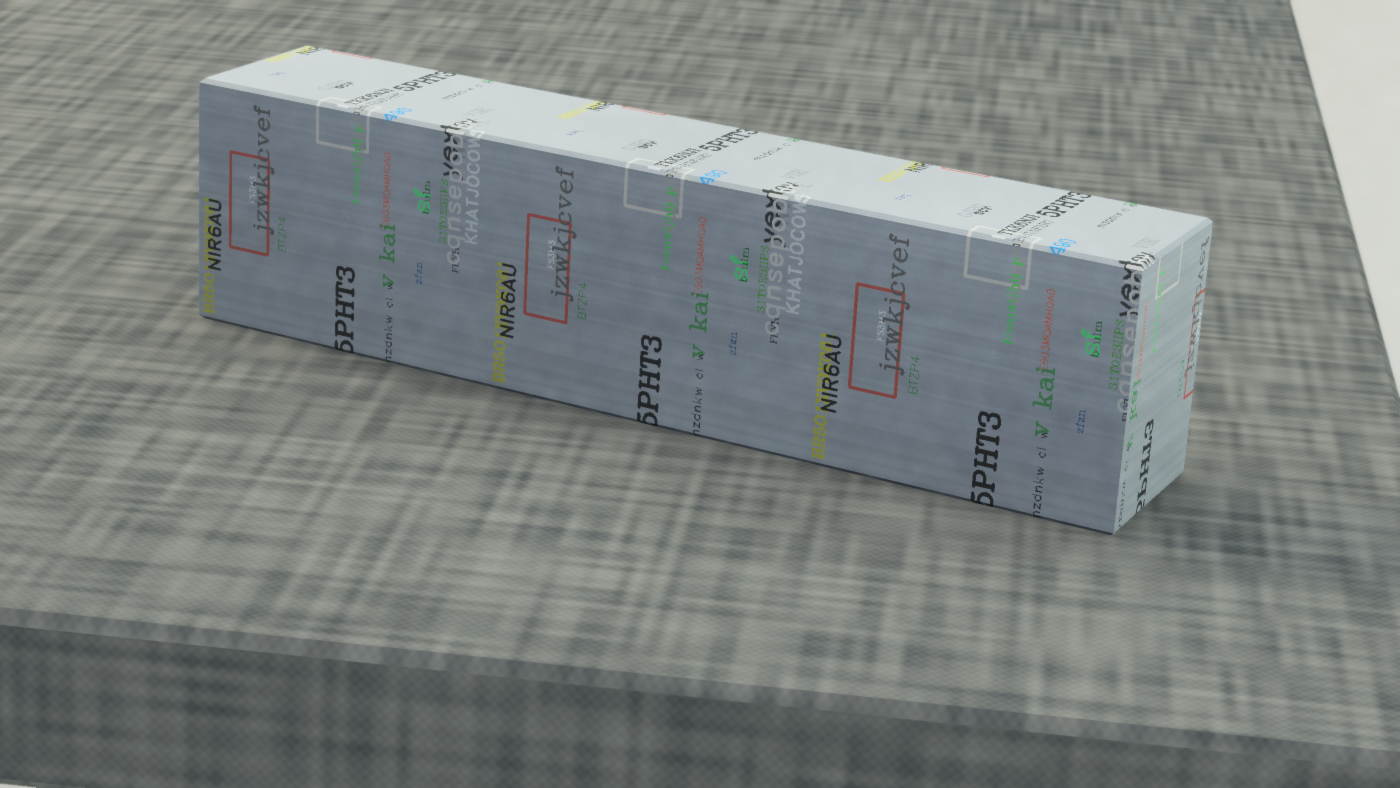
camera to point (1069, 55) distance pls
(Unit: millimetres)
850 mm.

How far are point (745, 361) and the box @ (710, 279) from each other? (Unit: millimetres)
16 mm.

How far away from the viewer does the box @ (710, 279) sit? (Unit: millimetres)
543 mm.

